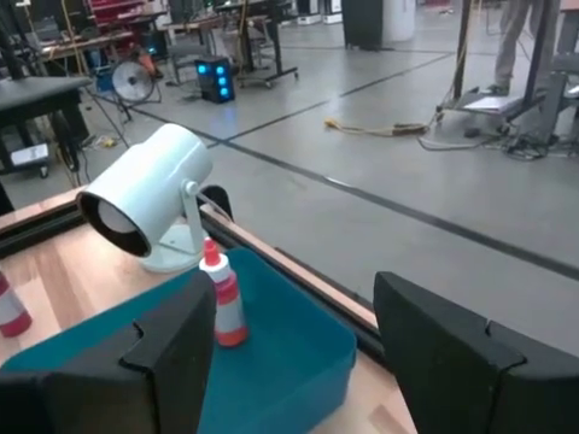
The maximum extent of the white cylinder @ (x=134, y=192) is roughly 17.2 centimeters.
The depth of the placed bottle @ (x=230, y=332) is 38.5 centimeters.
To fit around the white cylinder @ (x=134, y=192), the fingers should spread 9.6 centimeters.
